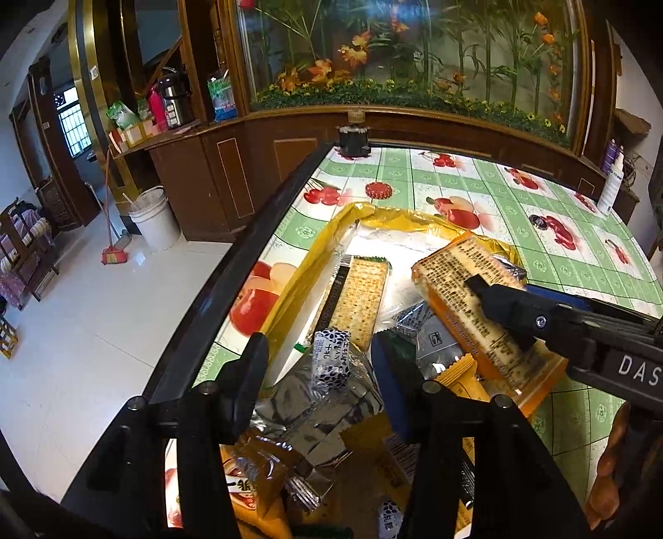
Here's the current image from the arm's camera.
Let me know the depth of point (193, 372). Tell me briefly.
About 6.9 in.
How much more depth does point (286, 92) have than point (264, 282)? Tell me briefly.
My estimate is 30.4 in.
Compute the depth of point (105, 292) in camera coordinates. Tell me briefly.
Its depth is about 53.1 in.
